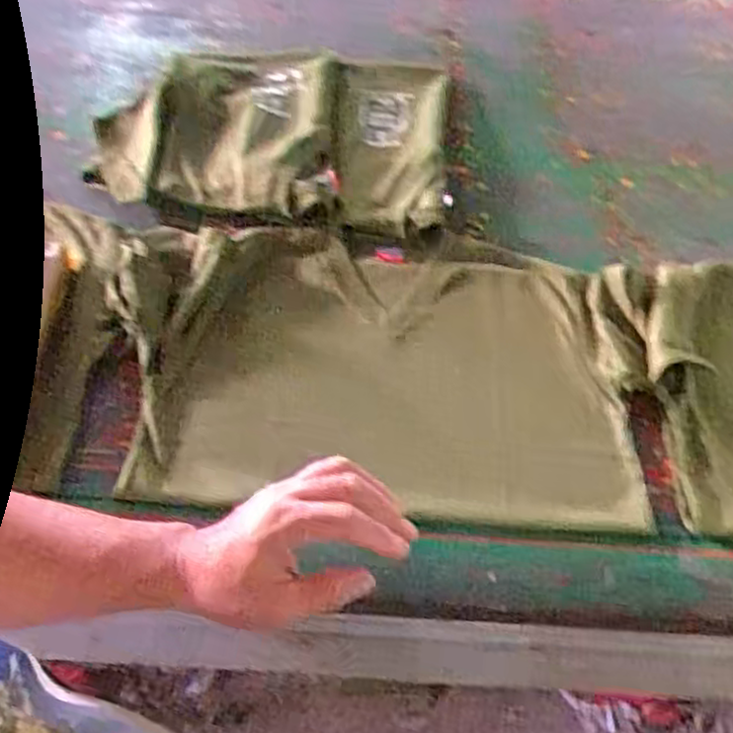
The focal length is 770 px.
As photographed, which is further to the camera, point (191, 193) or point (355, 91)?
point (355, 91)

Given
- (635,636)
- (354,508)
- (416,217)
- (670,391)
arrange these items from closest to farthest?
(354,508) < (635,636) < (670,391) < (416,217)

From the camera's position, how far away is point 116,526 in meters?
0.519

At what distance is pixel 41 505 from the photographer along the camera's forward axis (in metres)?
0.533

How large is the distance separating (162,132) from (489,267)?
17.46 inches

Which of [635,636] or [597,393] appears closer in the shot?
[635,636]

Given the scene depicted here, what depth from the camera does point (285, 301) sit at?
83.3cm

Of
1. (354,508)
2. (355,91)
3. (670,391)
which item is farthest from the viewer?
(355,91)

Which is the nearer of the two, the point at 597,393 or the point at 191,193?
the point at 597,393

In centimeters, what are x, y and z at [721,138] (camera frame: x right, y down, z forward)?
(51.9, -33.3, 111.8)

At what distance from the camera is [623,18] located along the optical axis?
49.42 inches

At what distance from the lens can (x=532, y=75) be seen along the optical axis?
1156 millimetres

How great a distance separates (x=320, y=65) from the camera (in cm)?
107.0

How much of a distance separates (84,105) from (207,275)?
40.2 centimetres

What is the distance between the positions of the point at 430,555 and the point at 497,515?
3.12 inches

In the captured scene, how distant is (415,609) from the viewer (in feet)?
2.035

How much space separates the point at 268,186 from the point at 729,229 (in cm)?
66.6

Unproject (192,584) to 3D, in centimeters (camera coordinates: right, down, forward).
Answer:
(-11.3, 14.1, 49.4)

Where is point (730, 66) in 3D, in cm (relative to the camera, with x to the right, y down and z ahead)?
(55.8, -45.9, 117.2)

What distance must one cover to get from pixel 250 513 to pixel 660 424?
45.2cm

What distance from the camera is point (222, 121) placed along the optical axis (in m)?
0.954

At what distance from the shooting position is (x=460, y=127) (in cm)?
106.5

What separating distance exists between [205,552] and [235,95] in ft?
2.164
